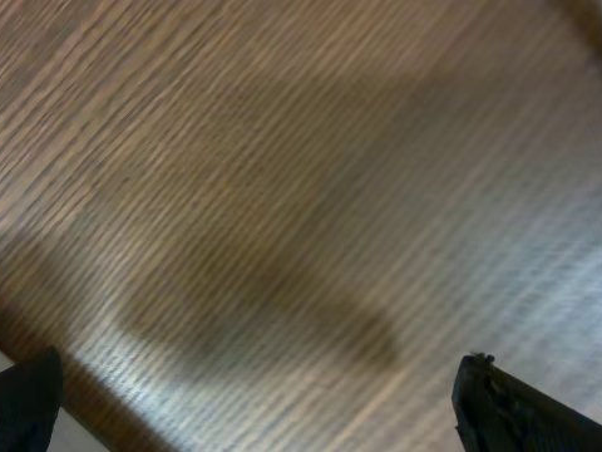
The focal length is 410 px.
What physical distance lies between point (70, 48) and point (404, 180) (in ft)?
0.344

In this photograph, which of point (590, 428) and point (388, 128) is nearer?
point (590, 428)

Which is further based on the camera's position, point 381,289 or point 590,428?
point 381,289

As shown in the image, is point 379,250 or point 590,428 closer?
point 590,428

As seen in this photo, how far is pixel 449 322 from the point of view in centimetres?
12.1

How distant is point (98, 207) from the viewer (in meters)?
0.115

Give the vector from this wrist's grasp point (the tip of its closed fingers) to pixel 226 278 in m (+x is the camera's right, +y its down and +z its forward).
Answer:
(-0.012, -0.019, 0.023)

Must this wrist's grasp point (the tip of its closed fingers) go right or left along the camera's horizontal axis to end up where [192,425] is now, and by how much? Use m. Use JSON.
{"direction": "left", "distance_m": 0.022}

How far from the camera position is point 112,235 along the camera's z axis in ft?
0.379

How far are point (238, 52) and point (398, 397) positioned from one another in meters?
0.110

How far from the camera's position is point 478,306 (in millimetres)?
121

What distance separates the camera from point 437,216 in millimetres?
120

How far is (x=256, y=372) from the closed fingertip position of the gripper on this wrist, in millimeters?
26

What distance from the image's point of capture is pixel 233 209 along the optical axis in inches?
4.60

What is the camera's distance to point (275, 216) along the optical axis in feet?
0.386

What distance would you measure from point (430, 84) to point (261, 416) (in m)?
0.107

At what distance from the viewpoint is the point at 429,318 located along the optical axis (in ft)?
0.396

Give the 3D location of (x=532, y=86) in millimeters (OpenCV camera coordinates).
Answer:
(64, -39, 119)

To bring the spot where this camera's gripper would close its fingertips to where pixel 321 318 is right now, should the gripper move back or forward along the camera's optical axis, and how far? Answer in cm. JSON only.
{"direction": "forward", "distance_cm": 2.5}

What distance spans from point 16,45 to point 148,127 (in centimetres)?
4.7

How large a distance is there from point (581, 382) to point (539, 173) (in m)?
0.060

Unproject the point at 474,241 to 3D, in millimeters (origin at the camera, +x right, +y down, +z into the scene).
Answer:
(49, 4, 120)

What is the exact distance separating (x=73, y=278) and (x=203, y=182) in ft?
0.160

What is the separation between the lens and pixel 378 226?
119 millimetres

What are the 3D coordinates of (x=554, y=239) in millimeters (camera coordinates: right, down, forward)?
(71, 4, 121)
